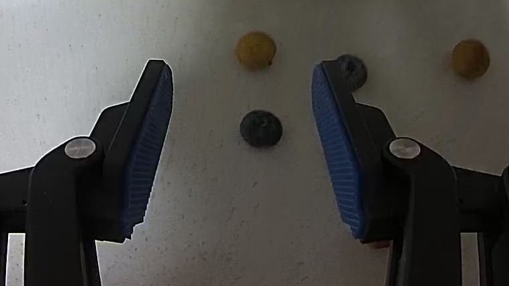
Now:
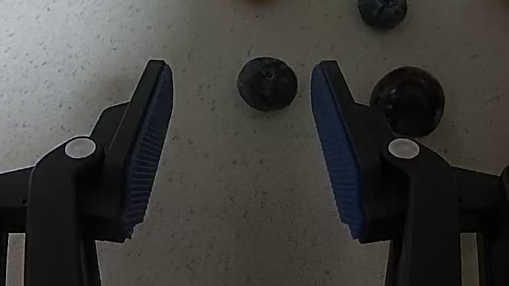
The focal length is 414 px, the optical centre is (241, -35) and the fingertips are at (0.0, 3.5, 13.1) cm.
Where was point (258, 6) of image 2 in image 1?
[256, 73]
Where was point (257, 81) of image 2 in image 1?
[253, 127]
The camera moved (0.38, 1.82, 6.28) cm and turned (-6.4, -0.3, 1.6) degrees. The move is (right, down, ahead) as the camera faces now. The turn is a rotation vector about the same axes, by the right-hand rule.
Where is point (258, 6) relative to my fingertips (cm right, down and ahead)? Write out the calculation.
Match in image 1: (256, 73)
Lens distortion: too large to triangulate
Estimated depth ≈ 18.2 cm
Right of the camera = (x − centre x) × depth ÷ focal length = (258 − 241) × 18.2 ÷ 414 = 0.7 cm
Down from the camera = (y − centre y) × depth ÷ focal length = (6 − (-35)) × 18.2 ÷ 414 = 1.8 cm
From the fingertips = (right, down, depth) − fingertips = (0.7, 1.8, 18.2) − (0.0, 3.5, 13.1) = (0.7, -1.7, 5.1) cm
Would closing now pinch that exact spot? no
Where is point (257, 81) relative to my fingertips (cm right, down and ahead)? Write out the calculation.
Match in image 1: (253, 127)
Lens distortion: small
With the camera's turn undone = (253, 127) rotated by (6.4, 0.3, -1.6) degrees = (258, 75)
Disparity in y = 75 − 81 = -6 px, too small to triangulate
Estimated depth ≈ 14.8 cm
Right of the camera = (x − centre x) × depth ÷ focal length = (257 − 241) × 14.8 ÷ 414 = 0.6 cm
Down from the camera = (y − centre y) × depth ÷ focal length = (81 − (-35)) × 14.8 ÷ 414 = 4.1 cm
From the fingertips = (right, down, depth) − fingertips = (0.6, 4.1, 14.8) − (0.0, 3.5, 13.1) = (0.6, 0.6, 1.7) cm
Would closing now pinch that exact spot? maybe
